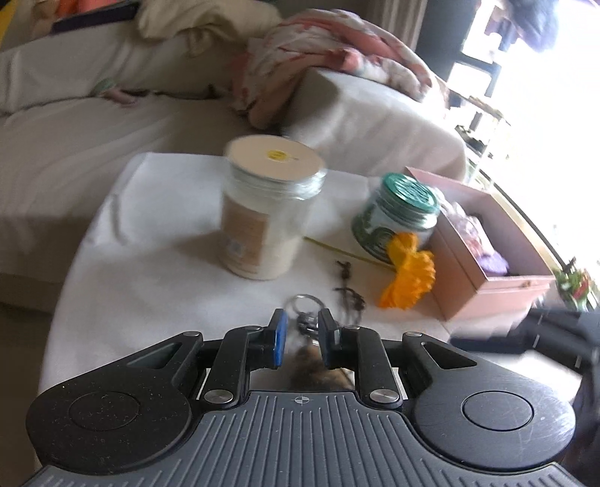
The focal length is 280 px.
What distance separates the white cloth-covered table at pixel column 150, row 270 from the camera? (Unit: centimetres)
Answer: About 21.7 centimetres.
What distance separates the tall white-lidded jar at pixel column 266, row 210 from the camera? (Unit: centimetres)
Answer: About 19.2 centimetres.
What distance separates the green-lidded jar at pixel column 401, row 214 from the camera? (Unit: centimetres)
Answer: About 25.1 centimetres.
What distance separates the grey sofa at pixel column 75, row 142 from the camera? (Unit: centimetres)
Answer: About 43.2 centimetres.
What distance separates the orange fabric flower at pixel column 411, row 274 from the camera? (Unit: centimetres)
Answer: About 23.7 centimetres.
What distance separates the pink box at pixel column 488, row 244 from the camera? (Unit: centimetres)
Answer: About 31.2 centimetres.
